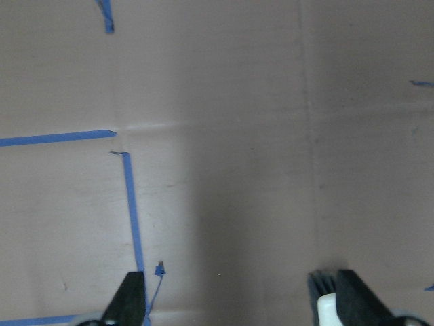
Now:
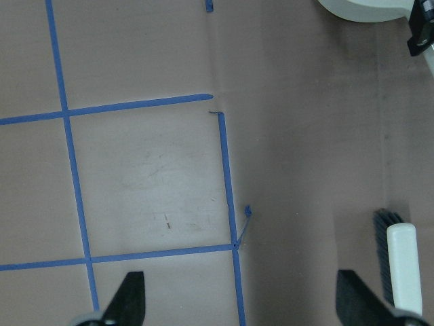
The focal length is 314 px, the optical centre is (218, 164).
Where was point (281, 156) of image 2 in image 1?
[198, 206]
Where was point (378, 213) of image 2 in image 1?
[312, 276]
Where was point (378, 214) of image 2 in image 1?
[313, 277]
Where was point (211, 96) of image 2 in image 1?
[114, 133]
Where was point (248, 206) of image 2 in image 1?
[160, 264]
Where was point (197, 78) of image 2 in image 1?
[98, 112]
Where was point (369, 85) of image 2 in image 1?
[301, 125]
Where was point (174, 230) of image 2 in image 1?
[72, 292]
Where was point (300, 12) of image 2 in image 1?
[220, 39]
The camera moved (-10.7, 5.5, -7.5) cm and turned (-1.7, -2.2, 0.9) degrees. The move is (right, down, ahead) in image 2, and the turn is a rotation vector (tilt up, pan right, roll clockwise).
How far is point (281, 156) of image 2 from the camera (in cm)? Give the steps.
In image 1: (198, 206)
Lens distortion: small
With the camera's turn undone = (198, 206) rotated by (1.7, 2.2, -0.9) degrees = (211, 197)
Parallax in x = 211 - 281 = -70 px
Pixels from centre = 211 - 218 = -7 px
Depth = (focal length * move right - pixels from centre * move ahead) / parallax = (314 * (-10.7) - (-7) * (-7.5)) / (-70) = (-3359.8 - 52.5) / (-70) = -3412.3 / (-70) = 48.7 cm
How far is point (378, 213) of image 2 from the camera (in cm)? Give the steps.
In image 1: (312, 276)
Lens distortion: small
With the camera's turn undone = (312, 276) rotated by (1.7, 2.2, -0.9) degrees = (326, 265)
Parallax in x = 326 - 378 = -52 px
Pixels from centre = 326 - 218 = 108 px
Depth = (focal length * move right - pixels from centre * move ahead) / parallax = (314 * (-10.7) - 108 * (-7.5)) / (-52) = (-3359.8 - (-810)) / (-52) = -2549.8 / (-52) = 49.0 cm
